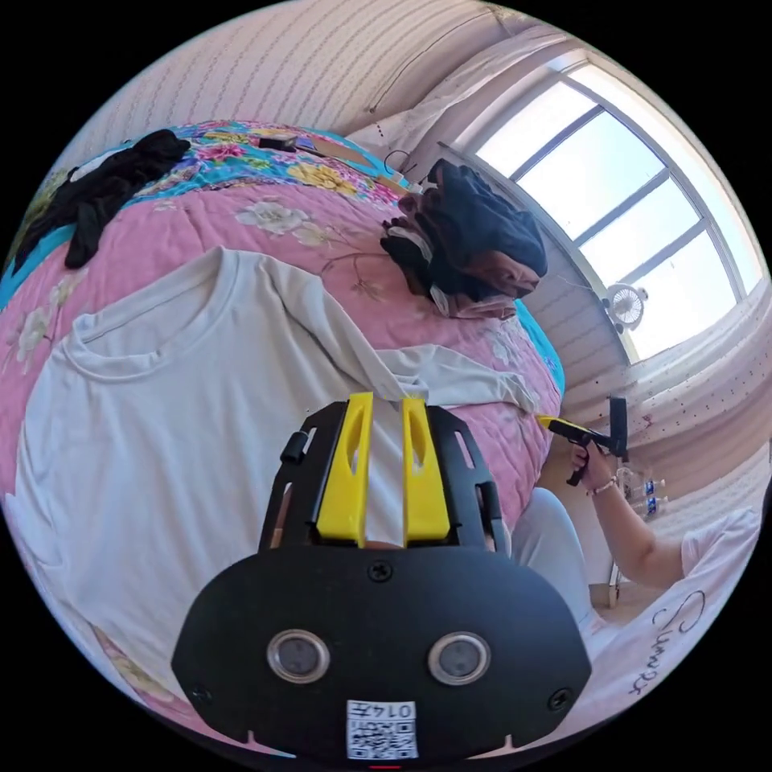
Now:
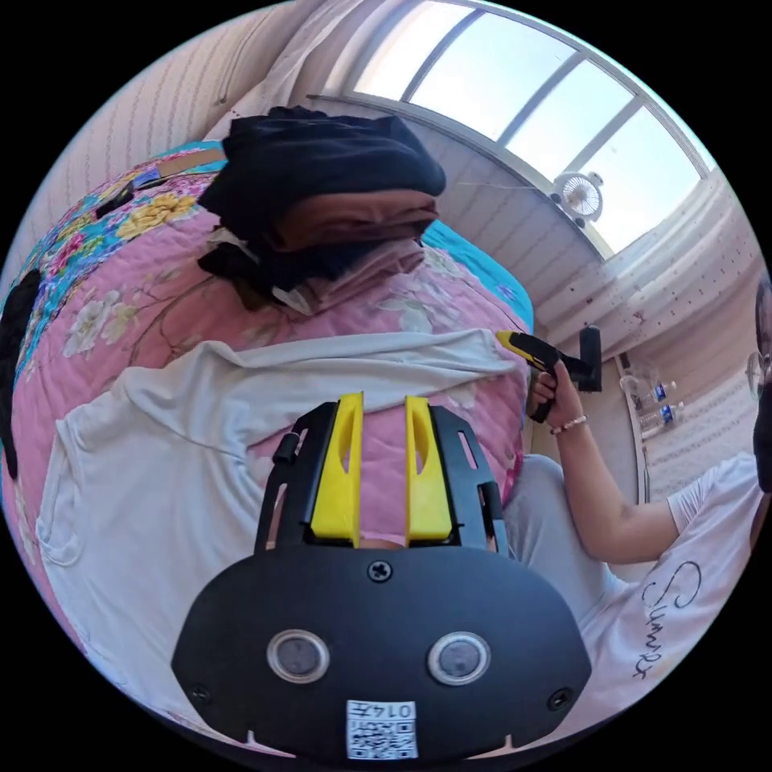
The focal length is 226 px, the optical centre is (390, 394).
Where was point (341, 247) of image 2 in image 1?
[485, 285]
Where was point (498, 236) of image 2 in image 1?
[550, 321]
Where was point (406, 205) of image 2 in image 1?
[528, 277]
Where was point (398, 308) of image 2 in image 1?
[493, 339]
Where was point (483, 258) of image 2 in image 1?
[540, 333]
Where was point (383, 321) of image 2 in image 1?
[484, 342]
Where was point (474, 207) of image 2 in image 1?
[539, 291]
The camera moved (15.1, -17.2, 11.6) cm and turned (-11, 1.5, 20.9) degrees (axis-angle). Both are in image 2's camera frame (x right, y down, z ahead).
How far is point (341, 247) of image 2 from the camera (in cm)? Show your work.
In image 1: (485, 285)
Lens distortion: too large to triangulate
Depth by eye: about 26.7 cm
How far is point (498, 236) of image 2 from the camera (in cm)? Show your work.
In image 1: (550, 321)
Lens distortion: too large to triangulate
Depth by eye: about 108.2 cm
